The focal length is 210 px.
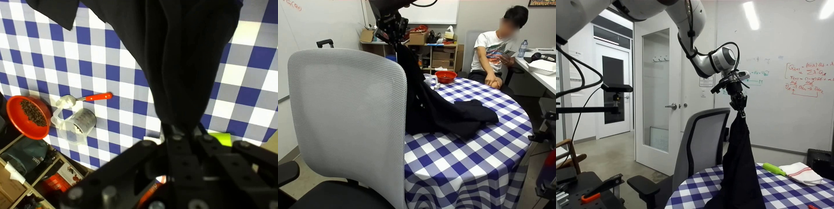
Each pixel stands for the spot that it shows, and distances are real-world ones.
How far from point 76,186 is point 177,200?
0.136 feet

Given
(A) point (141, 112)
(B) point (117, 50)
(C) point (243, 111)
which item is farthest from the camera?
(A) point (141, 112)

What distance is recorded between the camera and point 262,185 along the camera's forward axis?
0.081 metres

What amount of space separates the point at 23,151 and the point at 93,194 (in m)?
1.873

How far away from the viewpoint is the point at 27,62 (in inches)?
25.73

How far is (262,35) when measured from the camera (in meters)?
0.396

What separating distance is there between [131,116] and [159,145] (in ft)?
1.573

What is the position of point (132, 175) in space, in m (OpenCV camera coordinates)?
(-0.003, 0.034, 0.101)

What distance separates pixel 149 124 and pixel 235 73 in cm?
25.8

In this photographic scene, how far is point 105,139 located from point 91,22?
35.5 centimetres

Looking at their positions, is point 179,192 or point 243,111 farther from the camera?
point 243,111

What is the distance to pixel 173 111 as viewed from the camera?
0.512 feet

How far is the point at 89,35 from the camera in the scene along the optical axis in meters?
0.530

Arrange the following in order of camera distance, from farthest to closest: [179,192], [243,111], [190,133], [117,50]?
[117,50] → [243,111] → [190,133] → [179,192]

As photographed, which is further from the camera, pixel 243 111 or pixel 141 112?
pixel 141 112

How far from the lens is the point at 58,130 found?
0.755 metres

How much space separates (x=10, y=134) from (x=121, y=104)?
146.4 centimetres

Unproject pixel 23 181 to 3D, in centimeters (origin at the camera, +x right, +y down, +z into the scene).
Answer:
(-87.9, 58.5, 161.4)

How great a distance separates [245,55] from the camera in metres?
0.421

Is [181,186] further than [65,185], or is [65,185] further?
[65,185]

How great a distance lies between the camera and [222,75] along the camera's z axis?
1.494ft

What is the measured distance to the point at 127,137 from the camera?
2.113ft

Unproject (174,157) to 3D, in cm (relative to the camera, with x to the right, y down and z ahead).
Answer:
(1.7, 2.6, 10.3)
